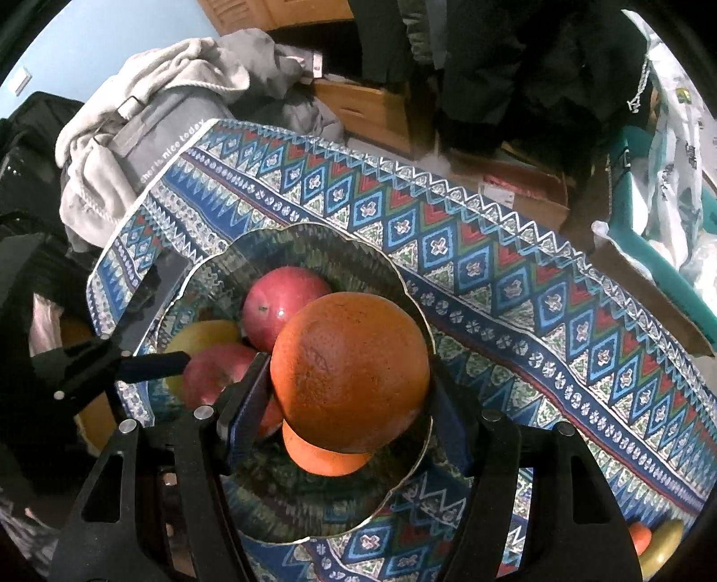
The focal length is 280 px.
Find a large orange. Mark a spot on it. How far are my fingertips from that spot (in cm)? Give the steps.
Where the fingertips would meet: at (349, 365), depth ≈ 12.9 cm
Large orange: at (349, 360), depth ≈ 8.7 cm
Ahead = object depth − fingertip depth = 8.7 − 12.9 = -4.2 cm
Right of the fingertips ≈ 0.0 cm
Down from the fingertips ≈ -1.4 cm
Total distance = √(ahead² + right² + down²) = √((-4.2)² + 0.0² + (-1.4)²) = 4.4 cm
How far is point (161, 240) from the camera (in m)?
0.325
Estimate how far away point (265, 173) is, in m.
0.293
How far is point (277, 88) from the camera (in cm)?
55.2
